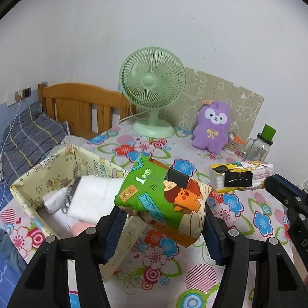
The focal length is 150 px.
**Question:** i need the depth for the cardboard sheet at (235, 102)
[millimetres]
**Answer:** Roughly 530mm.

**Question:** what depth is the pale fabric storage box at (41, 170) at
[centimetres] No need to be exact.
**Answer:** Roughly 20cm.

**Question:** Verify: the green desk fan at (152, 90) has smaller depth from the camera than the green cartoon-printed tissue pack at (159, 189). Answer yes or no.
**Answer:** No.

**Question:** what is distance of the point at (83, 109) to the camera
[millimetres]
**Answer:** Roughly 810mm.

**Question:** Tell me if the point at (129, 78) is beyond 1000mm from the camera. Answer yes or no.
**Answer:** No.

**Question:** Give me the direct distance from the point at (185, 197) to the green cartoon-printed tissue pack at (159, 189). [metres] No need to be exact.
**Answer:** Roughly 0.02m.

